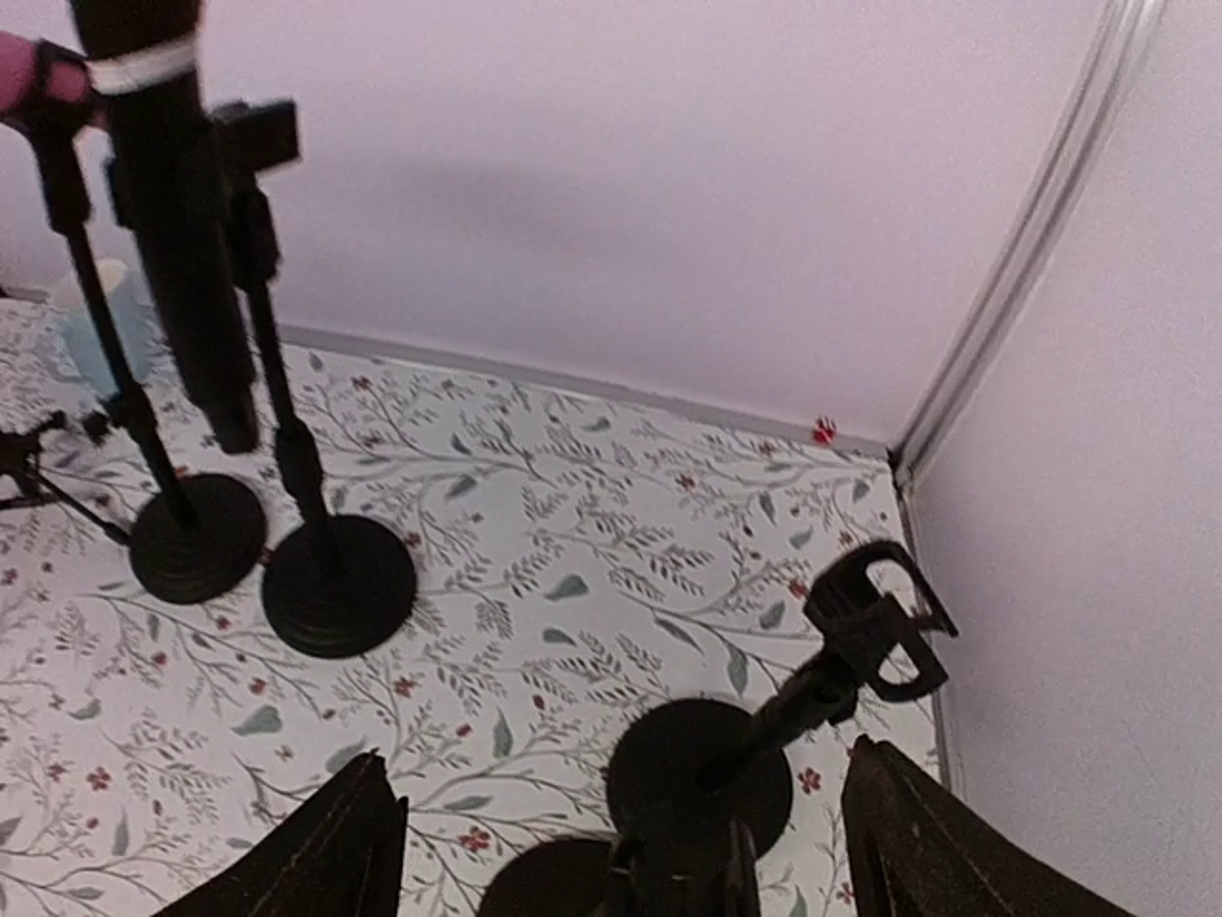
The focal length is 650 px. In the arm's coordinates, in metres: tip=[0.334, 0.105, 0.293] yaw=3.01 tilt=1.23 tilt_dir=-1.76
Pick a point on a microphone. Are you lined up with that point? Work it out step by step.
Microphone: at (167, 180)
Where the gripper would land, going straight down: below the image
Error right in the image: about -0.146 m
Error up in the image: about 0.146 m
Image right, in the arm's axes = (cos(yaw), sin(yaw)) = (cos(3.01), sin(3.01)) = (-0.991, 0.131)
Image up, in the arm's axes = (-sin(yaw), cos(yaw)) = (-0.131, -0.991)
Move = error right * image right + error up * image up = -0.146 * (-0.991, 0.131) + 0.146 * (-0.131, -0.991) = (0.126, -0.164) m
Goal = tip + move = (0.334, 0.105) + (0.126, -0.164) = (0.460, -0.059) m
Distance to move = sqrt(0.126^2 + (-0.164)^2) = 0.207 m
Lined up (within 0.02 m)? 0.207 >= 0.02, so no
